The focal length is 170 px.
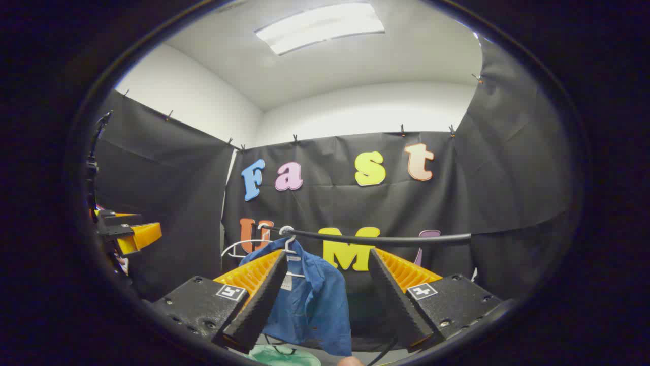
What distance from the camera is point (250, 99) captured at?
220.4 centimetres

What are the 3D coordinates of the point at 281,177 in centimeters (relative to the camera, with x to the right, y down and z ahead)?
(-31.5, -7.7, 112.0)

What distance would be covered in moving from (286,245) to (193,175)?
1.02m

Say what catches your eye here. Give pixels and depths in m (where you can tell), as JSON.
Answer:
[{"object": "pale green hamper", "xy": [284, 357]}, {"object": "empty white hanger", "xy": [238, 246]}, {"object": "blue shirt", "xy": [315, 300], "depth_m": 0.366}, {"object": "black rail", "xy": [386, 241]}]

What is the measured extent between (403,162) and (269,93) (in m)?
2.42

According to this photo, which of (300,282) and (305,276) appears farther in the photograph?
(300,282)

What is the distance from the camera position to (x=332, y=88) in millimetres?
2075

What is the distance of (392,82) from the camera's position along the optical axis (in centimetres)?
176.5

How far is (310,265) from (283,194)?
0.71 metres

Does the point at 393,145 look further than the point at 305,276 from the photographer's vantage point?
Yes

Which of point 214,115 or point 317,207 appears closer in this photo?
point 317,207

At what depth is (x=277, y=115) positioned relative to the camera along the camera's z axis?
203.8cm

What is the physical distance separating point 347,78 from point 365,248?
2419mm

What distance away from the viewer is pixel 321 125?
170.2 centimetres

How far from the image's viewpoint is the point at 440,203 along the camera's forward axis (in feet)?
2.67

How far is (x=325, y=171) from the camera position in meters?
1.08

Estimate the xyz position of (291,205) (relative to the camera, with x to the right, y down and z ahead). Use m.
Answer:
(-0.222, 0.134, 1.029)

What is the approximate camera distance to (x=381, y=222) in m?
0.86
